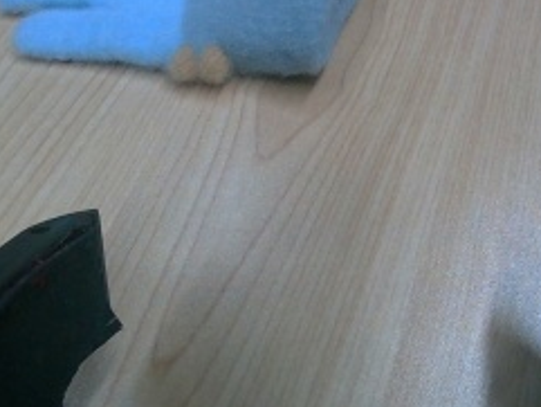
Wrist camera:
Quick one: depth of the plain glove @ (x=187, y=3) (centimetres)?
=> 15.0
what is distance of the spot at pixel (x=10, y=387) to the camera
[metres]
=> 0.065
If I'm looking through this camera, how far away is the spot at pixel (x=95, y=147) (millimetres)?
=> 138
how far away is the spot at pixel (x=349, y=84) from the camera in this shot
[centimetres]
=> 14.2
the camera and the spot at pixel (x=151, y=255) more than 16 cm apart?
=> no
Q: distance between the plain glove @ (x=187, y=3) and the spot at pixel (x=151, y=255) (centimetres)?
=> 8.0
